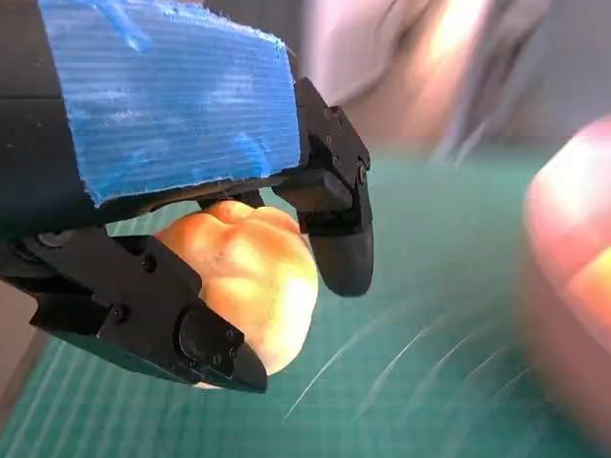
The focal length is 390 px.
[request] How do the point at 460,291 and the point at 121,370 compare, which is closer to the camera? Return JSON.
[reply] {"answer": "point at 121,370"}
[request] How do the point at 524,279 and the point at 595,239 compare, which is closer to the camera? Return JSON.
[reply] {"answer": "point at 595,239"}
[request] Measure the straight-line distance from the point at 512,411 to the point at 595,239. (in mm) Return JSON.
[reply] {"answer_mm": 111}
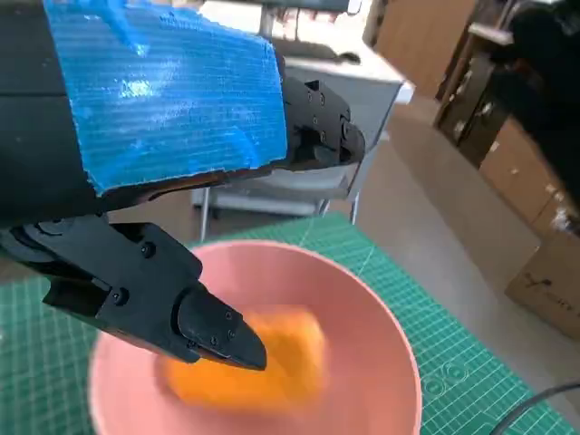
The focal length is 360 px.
[request] Measure the straight-line distance from the point at 336,410 to the bread at pixel 294,364. (in mm) Return JSON.
[reply] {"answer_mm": 67}
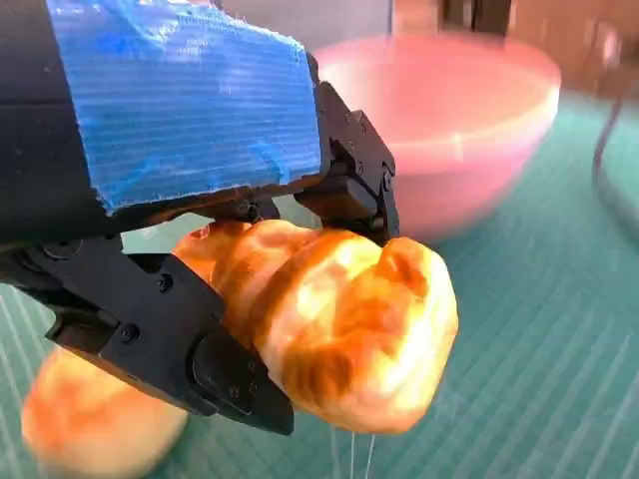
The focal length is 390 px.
[request] Measure the straight-line distance from the point at 555,442 to the point at 580,240. (in mm) Return JSON.
[reply] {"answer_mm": 145}
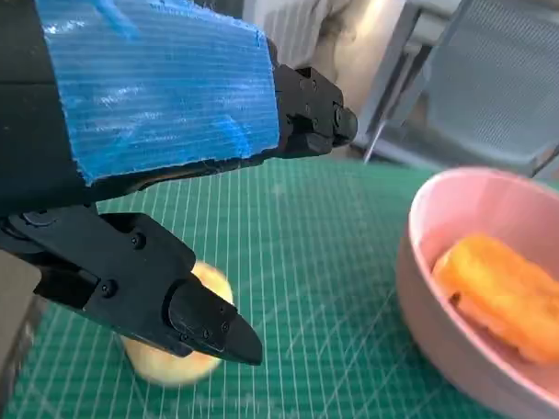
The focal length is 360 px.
[request] Measure the straight-line distance from the roll at pixel 170,370 to the point at 517,295. (in mm) Return JSON.
[reply] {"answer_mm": 249}
